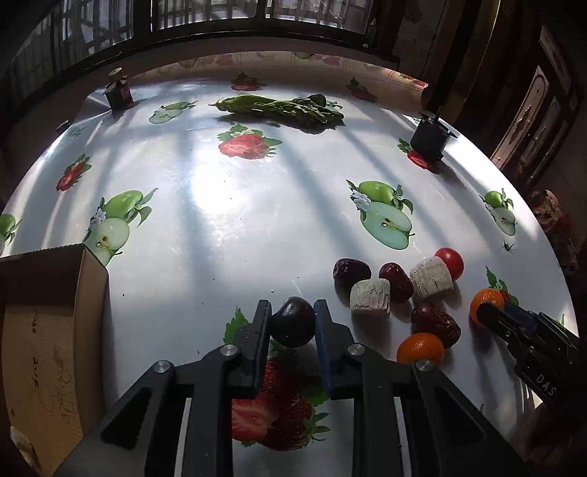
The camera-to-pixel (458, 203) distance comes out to 9.8 inches.
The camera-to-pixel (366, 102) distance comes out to 16.0 inches.
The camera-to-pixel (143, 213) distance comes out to 6.7 inches.
